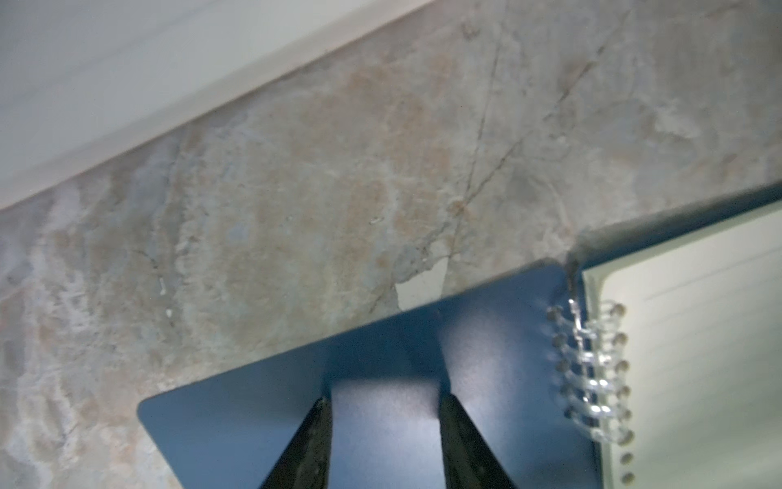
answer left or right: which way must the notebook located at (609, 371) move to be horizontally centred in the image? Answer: Left.
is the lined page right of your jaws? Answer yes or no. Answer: Yes.
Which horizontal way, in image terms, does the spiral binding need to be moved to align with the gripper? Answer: Left.
